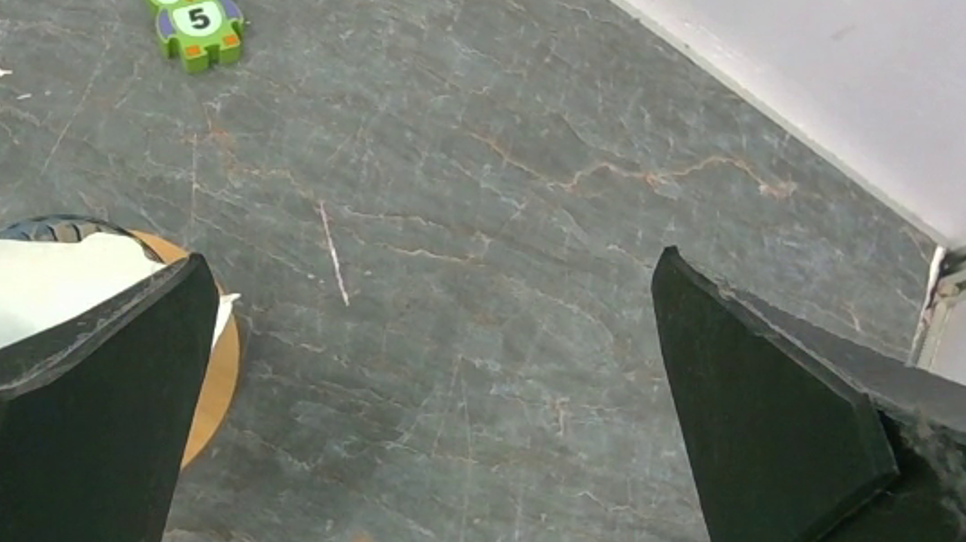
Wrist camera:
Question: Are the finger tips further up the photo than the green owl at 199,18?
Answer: No.

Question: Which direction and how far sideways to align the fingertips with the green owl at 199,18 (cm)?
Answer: About 15.5 centimeters left, I think.

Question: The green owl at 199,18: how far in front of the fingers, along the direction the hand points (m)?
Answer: It's 0.318 meters.

